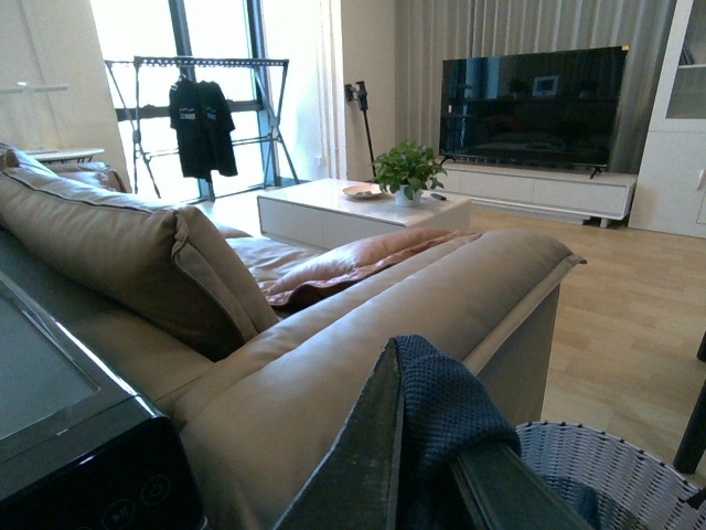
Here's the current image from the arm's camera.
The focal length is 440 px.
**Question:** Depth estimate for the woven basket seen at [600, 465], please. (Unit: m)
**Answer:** ~0.869m

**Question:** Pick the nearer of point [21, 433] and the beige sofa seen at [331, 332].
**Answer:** point [21, 433]

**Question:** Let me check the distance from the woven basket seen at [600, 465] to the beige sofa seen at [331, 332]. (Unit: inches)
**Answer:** ~25.7in

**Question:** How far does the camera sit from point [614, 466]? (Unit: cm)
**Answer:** ~84.2cm

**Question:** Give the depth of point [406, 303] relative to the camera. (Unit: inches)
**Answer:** ~27.4in

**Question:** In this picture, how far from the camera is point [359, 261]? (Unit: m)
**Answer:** ~1.076m

